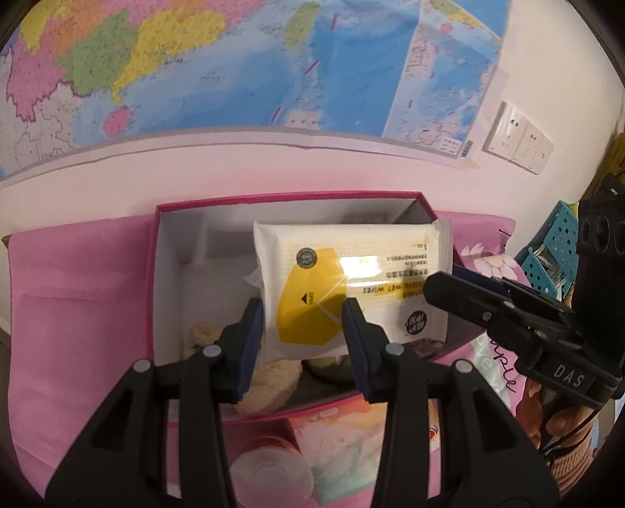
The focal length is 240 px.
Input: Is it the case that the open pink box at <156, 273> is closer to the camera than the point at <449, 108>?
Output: yes
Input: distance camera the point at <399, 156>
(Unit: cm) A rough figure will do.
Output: 26 centimeters
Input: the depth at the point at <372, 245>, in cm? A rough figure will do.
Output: 13 centimeters
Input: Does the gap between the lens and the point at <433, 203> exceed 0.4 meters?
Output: no
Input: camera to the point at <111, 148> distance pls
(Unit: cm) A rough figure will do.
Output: 18 centimeters
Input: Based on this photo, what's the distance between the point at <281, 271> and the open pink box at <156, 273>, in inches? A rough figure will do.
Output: 4 inches
